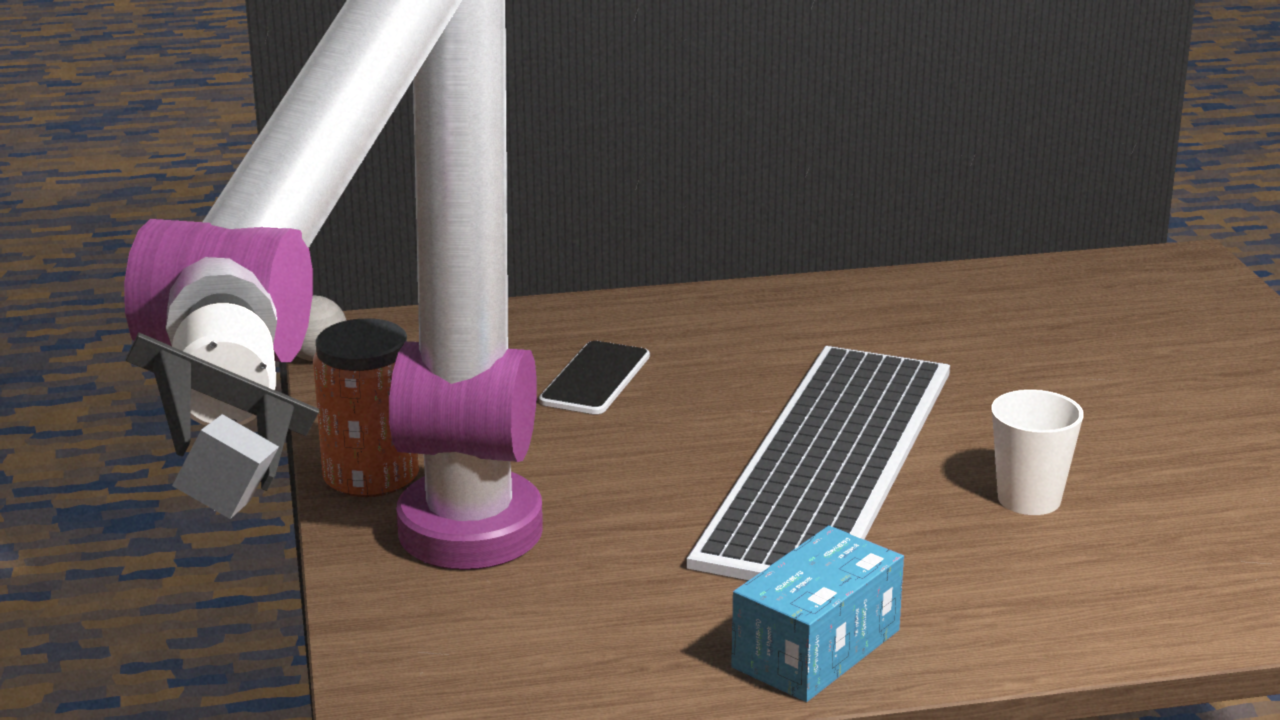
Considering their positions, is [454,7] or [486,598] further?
[486,598]

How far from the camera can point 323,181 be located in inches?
58.36

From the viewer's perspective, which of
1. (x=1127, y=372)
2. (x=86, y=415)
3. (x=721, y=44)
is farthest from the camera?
(x=86, y=415)

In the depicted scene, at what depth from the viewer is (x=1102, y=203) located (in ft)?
8.233

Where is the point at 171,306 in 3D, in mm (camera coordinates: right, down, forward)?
(-317, -36, 1391)

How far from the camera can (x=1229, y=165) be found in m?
4.651

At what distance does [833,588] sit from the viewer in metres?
1.593

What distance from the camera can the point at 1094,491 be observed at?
73.52 inches

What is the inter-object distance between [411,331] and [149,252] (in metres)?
0.753

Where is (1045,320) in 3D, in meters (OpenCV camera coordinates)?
(0.432, -0.042, 2.192)

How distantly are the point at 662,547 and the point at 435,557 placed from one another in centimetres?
19.7

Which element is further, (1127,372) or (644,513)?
(1127,372)

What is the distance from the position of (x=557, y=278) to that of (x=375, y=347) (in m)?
0.624

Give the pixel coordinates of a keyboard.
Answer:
(822, 460)

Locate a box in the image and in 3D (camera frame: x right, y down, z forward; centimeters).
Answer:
(816, 612), at (13.4, 19.2, 156.3)

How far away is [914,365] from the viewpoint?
2060 millimetres

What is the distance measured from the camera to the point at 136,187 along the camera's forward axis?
456.4 cm

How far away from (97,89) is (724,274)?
10.267 feet

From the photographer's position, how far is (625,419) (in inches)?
78.59
